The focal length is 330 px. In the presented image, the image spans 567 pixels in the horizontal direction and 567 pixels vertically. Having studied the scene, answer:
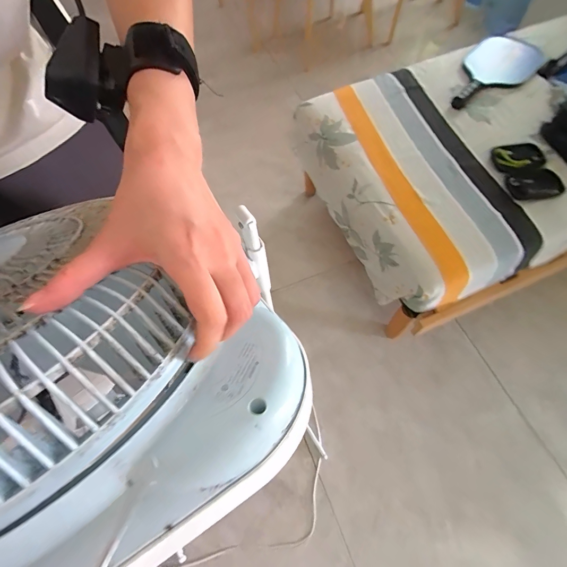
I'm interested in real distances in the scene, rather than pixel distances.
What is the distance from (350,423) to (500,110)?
100.8 cm

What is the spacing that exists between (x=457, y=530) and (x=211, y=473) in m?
0.934

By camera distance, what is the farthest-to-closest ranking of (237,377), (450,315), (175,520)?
(450,315), (237,377), (175,520)

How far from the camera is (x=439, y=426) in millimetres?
929

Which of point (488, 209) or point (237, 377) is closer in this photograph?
point (237, 377)

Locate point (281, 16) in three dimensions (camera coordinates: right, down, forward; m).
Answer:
(-0.013, -1.405, 1.747)

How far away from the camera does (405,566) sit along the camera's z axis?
2.612 ft

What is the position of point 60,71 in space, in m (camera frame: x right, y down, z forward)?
(-0.142, -0.135, 0.211)

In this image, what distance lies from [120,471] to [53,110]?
344 mm

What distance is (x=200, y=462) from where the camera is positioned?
192 mm

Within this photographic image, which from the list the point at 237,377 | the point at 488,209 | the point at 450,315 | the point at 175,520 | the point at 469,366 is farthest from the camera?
the point at 469,366

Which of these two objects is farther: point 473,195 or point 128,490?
point 473,195

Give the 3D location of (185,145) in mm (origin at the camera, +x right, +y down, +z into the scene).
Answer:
(-64, -91, 217)

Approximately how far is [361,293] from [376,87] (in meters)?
0.663

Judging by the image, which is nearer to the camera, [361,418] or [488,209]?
[488,209]

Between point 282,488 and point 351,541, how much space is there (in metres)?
0.205

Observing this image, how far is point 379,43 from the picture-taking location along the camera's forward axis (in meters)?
1.765

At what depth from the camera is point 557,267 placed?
91.9cm

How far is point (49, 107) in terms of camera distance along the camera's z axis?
32.8 cm

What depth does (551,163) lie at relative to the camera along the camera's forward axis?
2.766 feet

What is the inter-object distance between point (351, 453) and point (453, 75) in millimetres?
1159

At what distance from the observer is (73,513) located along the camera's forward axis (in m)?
0.176

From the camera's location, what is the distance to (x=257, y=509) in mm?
858
